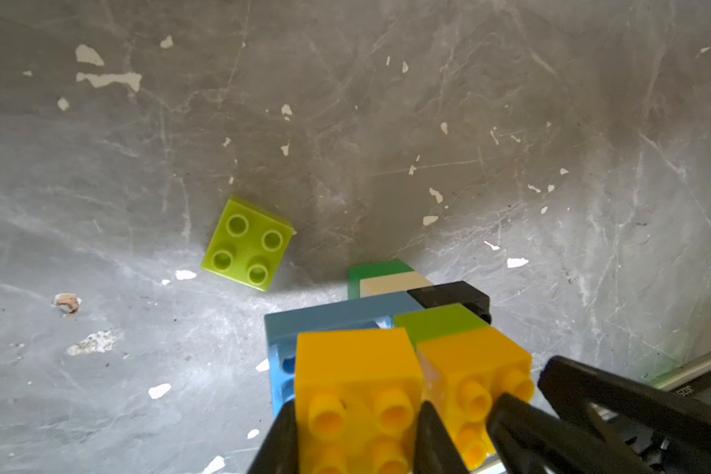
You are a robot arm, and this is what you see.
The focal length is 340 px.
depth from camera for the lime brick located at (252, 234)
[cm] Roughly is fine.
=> 15
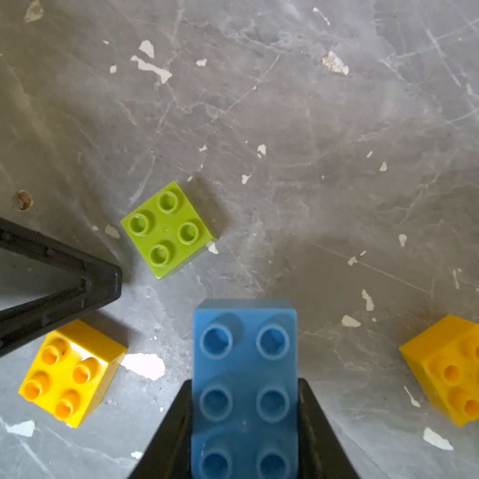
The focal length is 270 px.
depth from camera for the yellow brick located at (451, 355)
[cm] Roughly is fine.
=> 12
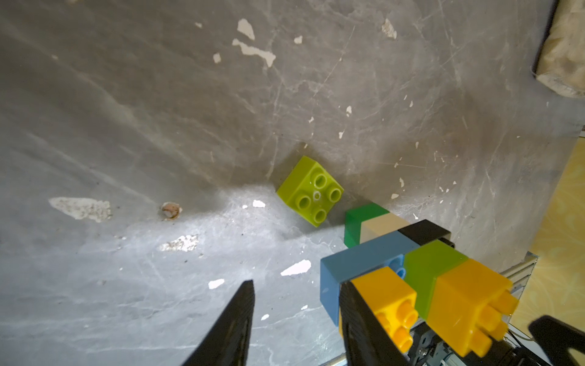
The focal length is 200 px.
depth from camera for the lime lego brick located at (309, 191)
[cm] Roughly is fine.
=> 13
